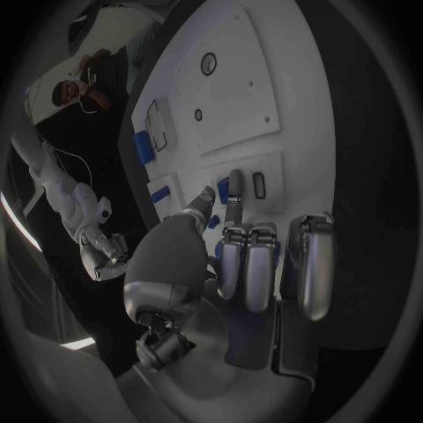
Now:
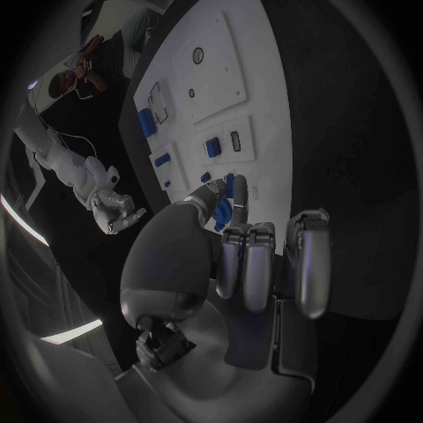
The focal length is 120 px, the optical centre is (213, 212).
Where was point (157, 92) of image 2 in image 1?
[155, 113]
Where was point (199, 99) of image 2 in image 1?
[209, 123]
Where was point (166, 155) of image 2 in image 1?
[166, 188]
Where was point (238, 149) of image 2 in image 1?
[262, 196]
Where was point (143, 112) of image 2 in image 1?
[140, 135]
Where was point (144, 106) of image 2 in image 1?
[141, 127]
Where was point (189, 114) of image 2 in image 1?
[194, 142]
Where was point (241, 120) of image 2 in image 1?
[270, 157]
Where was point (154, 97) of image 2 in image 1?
[152, 118]
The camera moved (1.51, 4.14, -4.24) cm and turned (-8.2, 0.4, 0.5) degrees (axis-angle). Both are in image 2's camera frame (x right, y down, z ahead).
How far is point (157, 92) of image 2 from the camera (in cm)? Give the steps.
In image 1: (155, 113)
Lens distortion: too large to triangulate
Depth ≈ 17.4 cm
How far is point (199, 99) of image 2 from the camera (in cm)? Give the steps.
In image 1: (209, 123)
Lens distortion: too large to triangulate
Depth ≈ 15.2 cm
